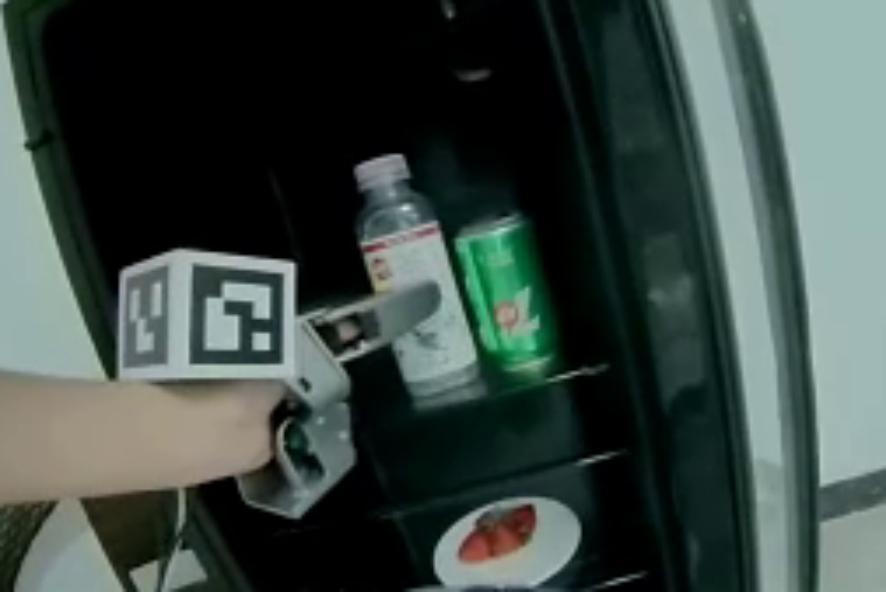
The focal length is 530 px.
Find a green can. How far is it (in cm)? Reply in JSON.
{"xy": [502, 278], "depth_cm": 38.3}
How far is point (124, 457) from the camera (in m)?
0.236
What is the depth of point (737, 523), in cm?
30.3
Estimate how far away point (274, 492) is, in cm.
31.6
